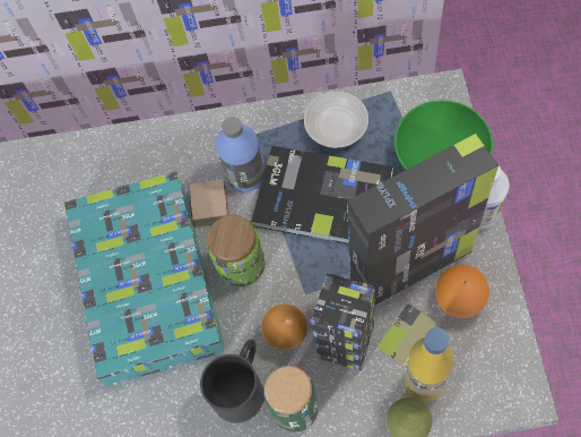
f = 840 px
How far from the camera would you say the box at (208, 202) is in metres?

around 1.36 m

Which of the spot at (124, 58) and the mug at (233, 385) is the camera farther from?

the spot at (124, 58)

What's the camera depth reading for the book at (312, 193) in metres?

around 1.36 m

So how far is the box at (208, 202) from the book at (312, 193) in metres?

around 0.17 m

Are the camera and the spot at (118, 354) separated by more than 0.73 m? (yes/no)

yes

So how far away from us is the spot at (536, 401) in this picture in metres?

around 1.22 m

